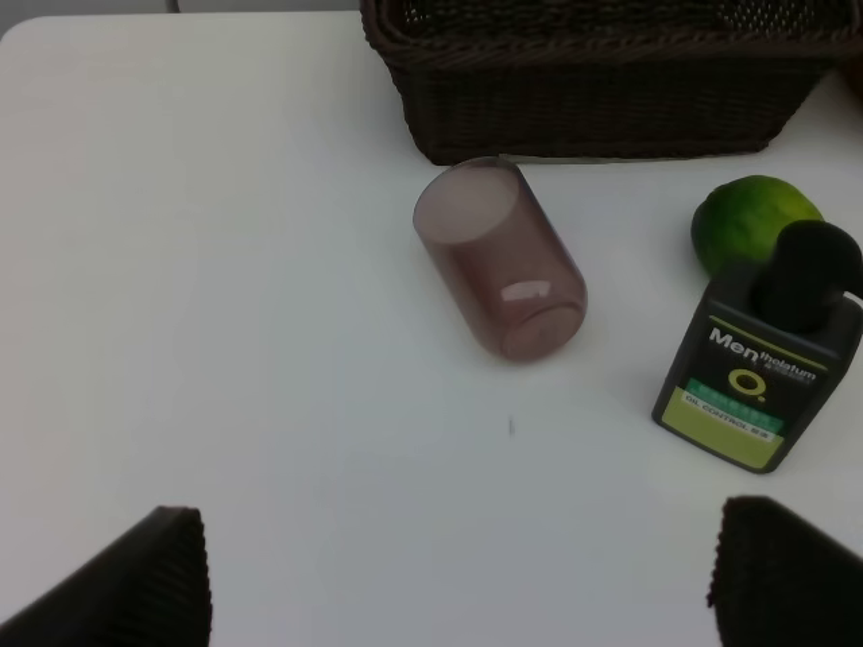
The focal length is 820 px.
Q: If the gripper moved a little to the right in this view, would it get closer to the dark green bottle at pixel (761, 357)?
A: yes
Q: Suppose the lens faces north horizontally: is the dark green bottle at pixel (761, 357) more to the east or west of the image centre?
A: east
